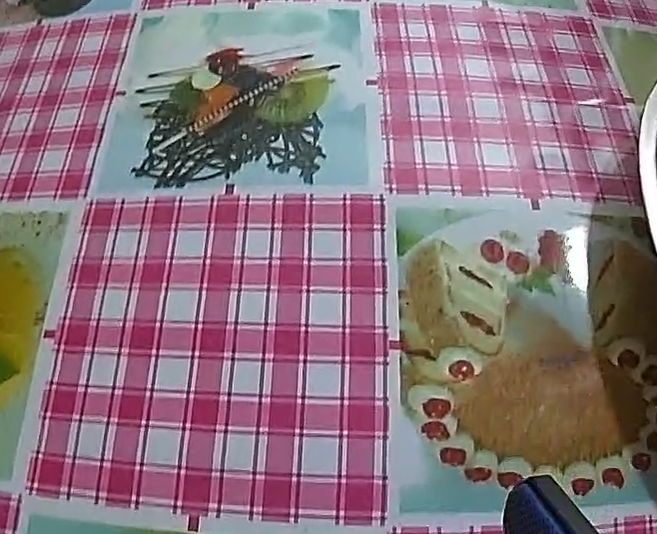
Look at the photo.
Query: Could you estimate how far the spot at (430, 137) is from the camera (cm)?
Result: 25.7 cm.
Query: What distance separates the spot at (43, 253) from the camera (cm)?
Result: Maybe 23.2 cm.
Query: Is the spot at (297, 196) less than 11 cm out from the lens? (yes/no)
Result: No.
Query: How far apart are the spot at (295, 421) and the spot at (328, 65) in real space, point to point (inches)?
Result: approx 6.6 in
